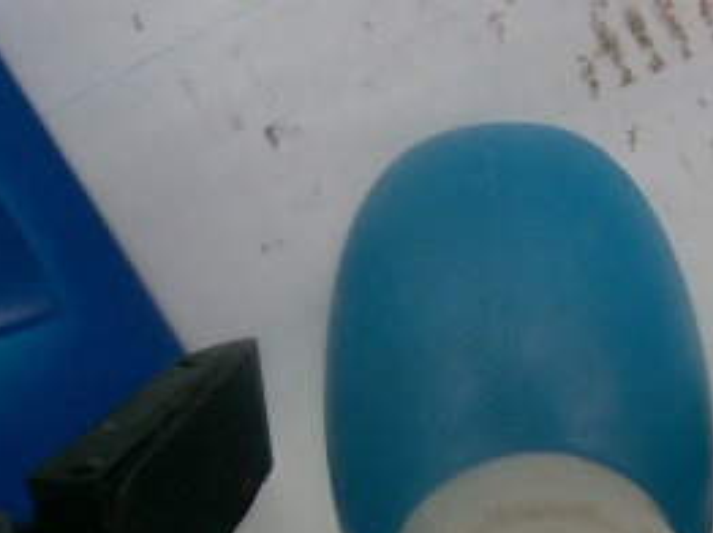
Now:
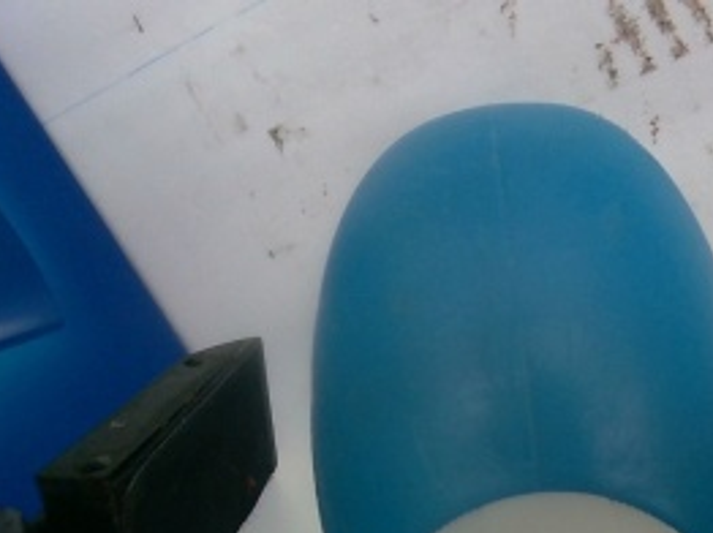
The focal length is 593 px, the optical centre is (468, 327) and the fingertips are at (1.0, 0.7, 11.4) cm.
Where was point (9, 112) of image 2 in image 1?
[7, 104]
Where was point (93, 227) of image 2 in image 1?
[88, 218]
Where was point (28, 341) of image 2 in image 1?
[27, 328]
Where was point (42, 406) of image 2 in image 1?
[42, 392]
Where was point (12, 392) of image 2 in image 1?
[13, 378]
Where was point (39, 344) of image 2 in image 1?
[38, 332]
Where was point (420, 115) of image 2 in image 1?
[413, 122]
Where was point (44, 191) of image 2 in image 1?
[42, 182]
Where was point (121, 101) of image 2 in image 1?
[118, 97]
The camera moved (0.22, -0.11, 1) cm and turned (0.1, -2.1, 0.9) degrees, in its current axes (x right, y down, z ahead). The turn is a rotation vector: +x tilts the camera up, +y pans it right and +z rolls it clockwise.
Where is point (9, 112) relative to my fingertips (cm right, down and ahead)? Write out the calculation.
Match in image 1: (7, 104)
Lens distortion: small
With the camera's turn undone = (7, 104) rotated by (-0.1, 2.1, -0.9) degrees = (38, 118)
Shift in x = 38 − 9 = 29 px
Pixels from centre = 38 − 468 = -430 px
Depth = (focal length × move right − pixels from centre × move ahead) / shift = (593 × 0.22 − (-430) × 1) / 29 = (130.46 − (-430)) / 29 = 560.46 / 29 = 19.3 cm
Right of the camera ≈ -15.1 cm
Down from the camera ≈ -7.1 cm
From the fingertips = (right, down, depth) − fingertips = (-15.1, -7.1, 19.3) − (1.0, 0.7, 11.4) = (-16.1, -7.8, 7.9) cm
Between the fingers? no
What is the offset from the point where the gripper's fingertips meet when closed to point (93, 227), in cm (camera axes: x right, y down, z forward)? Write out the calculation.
Match in image 1: (88, 218)
Lens distortion: small
With the camera's turn undone = (88, 218) rotated by (-0.1, 2.1, -0.9) degrees = (116, 227)
Shift in x = 116 − 93 = 23 px
Pixels from centre = 116 − 468 = -352 px
Depth = (focal length × move right − pixels from centre × move ahead) / shift = (593 × 0.22 − (-352) × 1) / 23 = (130.46 − (-352)) / 23 = 482.46 / 23 = 21.0 cm
Right of the camera = (x − centre x) × depth / focal length = (93 − 468) × 21.0 / 593 = -13.3 cm
Down from the camera = (y − centre y) × depth / focal length = (227 − 327) × 21.0 / 593 = -3.5 cm
From the fingertips = (right, down, depth) − fingertips = (-13.3, -3.5, 21.0) − (1.0, 0.7, 11.4) = (-14.3, -4.2, 9.6) cm
Between the fingers? no
